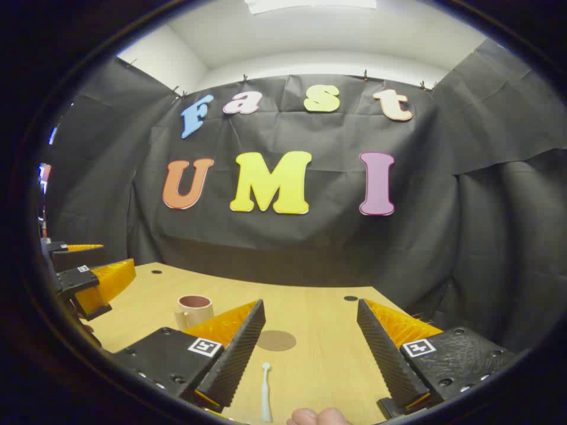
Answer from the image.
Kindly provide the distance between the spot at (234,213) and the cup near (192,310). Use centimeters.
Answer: 57.0
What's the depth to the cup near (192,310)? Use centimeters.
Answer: 30.2
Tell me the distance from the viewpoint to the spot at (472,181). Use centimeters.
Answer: 49.1
